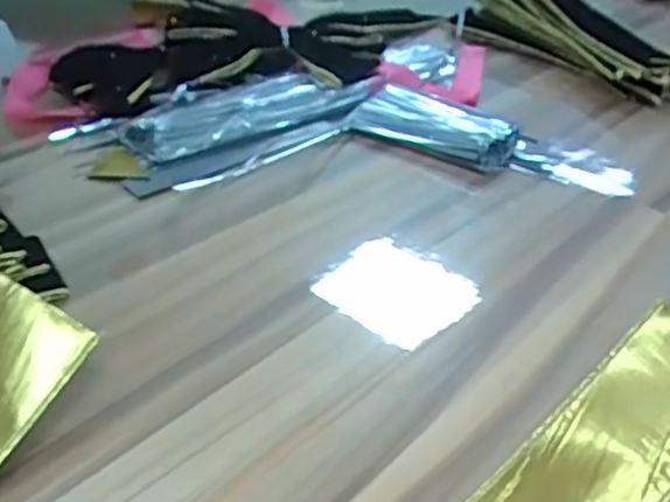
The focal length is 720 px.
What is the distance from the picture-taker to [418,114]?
614 mm

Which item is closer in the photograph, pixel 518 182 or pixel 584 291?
pixel 584 291

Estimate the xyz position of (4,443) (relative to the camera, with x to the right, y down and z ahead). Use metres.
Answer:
(-0.144, 0.083, 0.312)

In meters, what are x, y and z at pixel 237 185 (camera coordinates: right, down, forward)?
(-0.074, -0.050, 0.543)

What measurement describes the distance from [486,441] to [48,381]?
20.8 cm

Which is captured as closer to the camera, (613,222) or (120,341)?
(120,341)

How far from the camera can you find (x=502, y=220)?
1.663 feet

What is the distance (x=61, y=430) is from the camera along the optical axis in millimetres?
344

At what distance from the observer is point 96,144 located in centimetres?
59.9

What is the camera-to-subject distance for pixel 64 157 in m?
0.580

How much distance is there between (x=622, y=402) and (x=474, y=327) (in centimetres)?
8.8

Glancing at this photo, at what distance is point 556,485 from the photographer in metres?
0.322

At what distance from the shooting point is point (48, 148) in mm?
588

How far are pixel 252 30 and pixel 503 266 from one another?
0.479 m

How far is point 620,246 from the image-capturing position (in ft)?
1.587

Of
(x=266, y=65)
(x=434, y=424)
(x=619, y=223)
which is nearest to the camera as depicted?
(x=434, y=424)

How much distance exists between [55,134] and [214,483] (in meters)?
0.394

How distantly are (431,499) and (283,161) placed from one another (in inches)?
13.93

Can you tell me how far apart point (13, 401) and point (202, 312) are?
0.116m

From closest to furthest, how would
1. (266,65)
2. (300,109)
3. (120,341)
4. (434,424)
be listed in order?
(434,424)
(120,341)
(300,109)
(266,65)

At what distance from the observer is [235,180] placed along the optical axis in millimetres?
545

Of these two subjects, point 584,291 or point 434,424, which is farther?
point 584,291

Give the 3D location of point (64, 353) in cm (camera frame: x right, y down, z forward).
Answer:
(-12.7, 4.8, 33.7)
